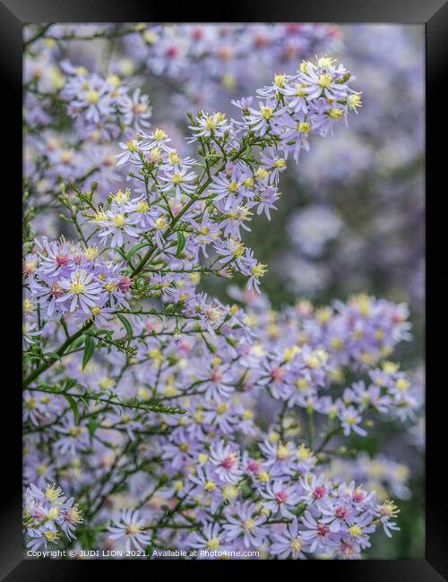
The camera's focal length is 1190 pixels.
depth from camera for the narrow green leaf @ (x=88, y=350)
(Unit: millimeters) around 557 mm
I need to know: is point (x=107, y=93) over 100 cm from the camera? no
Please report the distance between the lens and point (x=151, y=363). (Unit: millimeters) around 650 mm
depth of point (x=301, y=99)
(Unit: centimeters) around 53.6 cm
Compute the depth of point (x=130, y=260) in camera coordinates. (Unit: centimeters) around 55.0 cm
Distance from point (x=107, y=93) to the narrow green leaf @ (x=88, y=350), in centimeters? around 19.4 cm
